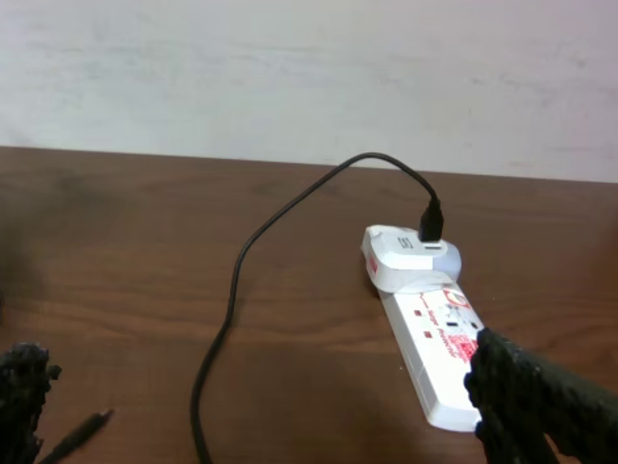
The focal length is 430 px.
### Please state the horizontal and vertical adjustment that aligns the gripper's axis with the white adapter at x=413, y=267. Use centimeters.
13 centimeters to the right, 10 centimeters down

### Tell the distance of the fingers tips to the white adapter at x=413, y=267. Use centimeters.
About 28 centimeters

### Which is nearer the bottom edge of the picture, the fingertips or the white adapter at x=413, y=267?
The fingertips

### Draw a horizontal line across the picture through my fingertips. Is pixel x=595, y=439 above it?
No

